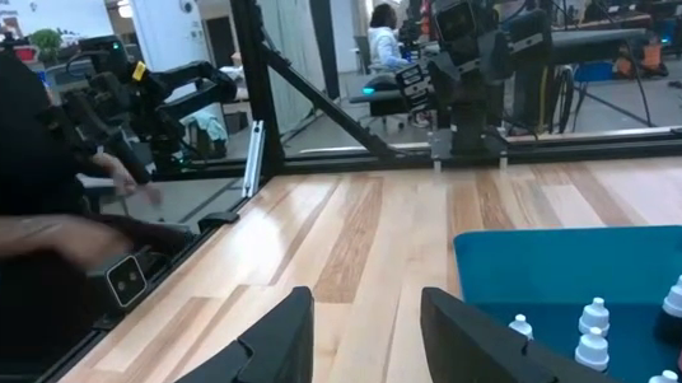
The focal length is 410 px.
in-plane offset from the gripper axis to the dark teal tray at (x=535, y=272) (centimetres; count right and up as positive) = 16.7, -10.1
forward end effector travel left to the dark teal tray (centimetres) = 22.1
